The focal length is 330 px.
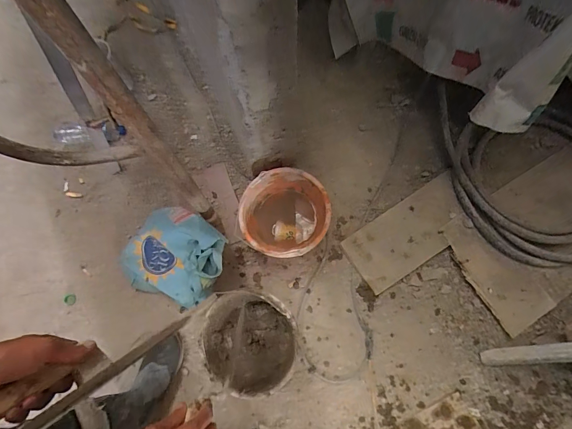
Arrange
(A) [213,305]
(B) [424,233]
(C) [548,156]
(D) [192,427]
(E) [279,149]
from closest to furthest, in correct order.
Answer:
1. (D) [192,427]
2. (A) [213,305]
3. (E) [279,149]
4. (B) [424,233]
5. (C) [548,156]

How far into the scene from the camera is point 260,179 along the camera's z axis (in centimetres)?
92.9

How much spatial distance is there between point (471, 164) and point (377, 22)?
66.6cm

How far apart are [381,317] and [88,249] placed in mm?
939

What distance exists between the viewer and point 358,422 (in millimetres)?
878

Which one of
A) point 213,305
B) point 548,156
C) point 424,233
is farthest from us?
point 548,156

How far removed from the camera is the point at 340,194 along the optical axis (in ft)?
3.644

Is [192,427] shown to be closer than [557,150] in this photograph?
Yes

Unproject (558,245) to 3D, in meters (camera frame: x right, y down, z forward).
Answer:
(0.826, 0.094, 0.995)

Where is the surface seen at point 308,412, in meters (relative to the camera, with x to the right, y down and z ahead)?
(0.063, 0.545, 0.903)

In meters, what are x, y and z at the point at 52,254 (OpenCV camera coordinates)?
(-0.753, 0.128, 1.057)

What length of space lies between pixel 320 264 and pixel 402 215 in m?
0.305

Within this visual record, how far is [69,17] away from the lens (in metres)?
0.376

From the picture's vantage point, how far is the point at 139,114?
0.529 meters

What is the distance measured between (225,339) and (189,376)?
0.545ft

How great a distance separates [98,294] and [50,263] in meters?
0.204

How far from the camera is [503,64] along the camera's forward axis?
3.268 feet

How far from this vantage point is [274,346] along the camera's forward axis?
36.08 inches

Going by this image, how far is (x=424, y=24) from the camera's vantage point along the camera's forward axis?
3.863 ft

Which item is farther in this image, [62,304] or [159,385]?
[62,304]

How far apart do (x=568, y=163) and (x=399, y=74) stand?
687 mm

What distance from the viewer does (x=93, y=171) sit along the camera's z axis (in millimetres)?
1127

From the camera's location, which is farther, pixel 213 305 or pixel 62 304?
pixel 62 304
